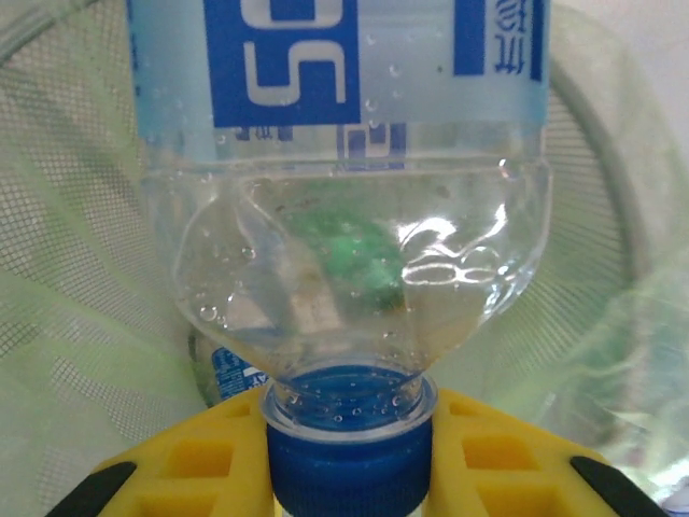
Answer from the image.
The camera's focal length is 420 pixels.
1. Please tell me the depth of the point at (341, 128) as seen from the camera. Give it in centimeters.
Approximately 6.1 cm.
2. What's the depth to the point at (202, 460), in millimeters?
Approximately 72 mm.
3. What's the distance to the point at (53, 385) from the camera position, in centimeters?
Approximately 18.3 cm.
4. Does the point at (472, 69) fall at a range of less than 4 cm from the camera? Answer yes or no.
No.
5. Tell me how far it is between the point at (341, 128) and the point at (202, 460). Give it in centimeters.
Approximately 5.9 cm.
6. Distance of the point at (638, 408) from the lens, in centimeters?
Approximately 12.1 cm.
